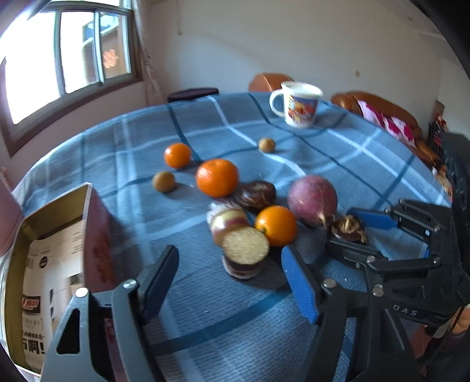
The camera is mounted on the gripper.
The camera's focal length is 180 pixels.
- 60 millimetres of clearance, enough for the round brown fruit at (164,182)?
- Yes
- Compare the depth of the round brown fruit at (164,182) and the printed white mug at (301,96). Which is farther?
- The printed white mug
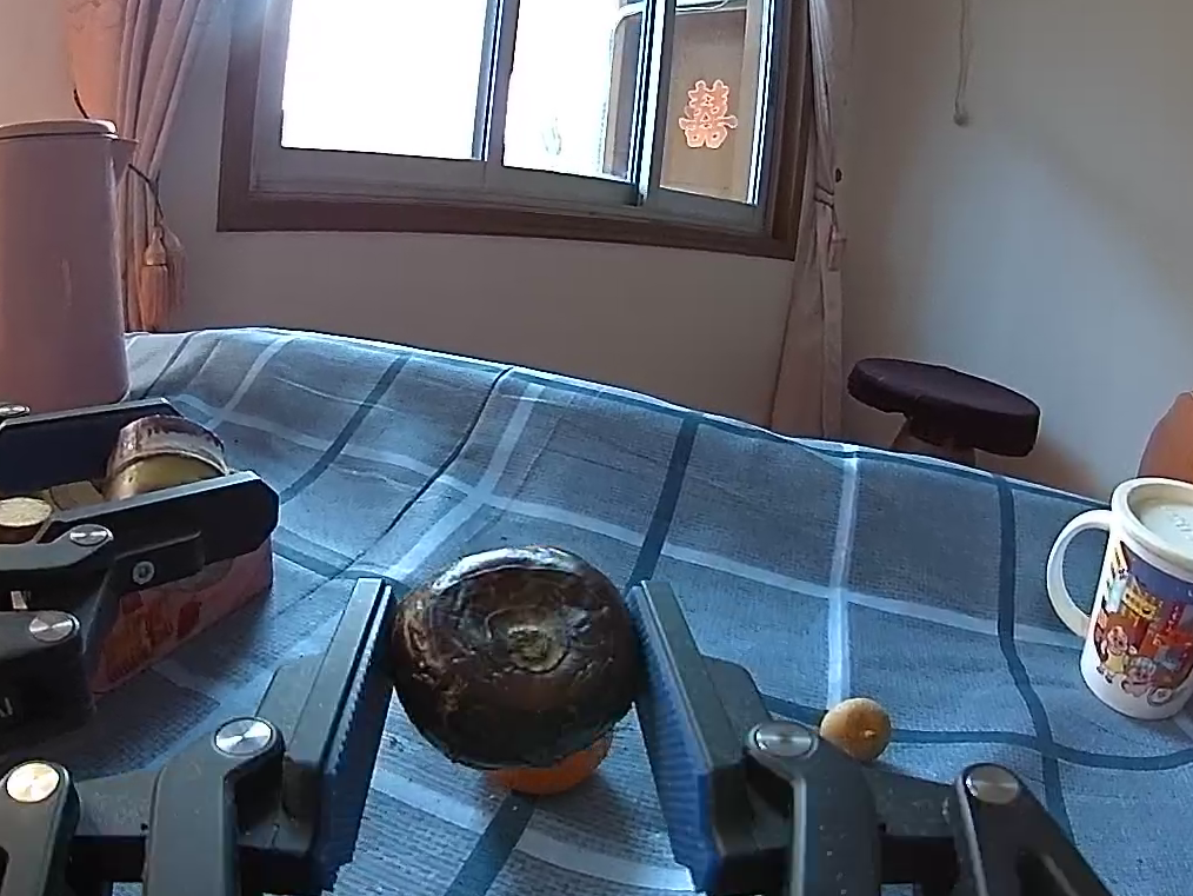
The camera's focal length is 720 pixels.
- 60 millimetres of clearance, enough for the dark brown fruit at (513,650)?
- Yes
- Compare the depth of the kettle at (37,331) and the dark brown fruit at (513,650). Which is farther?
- The kettle
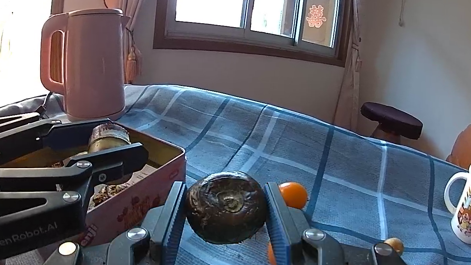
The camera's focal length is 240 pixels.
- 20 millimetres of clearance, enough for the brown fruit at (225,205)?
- No
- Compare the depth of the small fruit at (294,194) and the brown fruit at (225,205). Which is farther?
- The small fruit
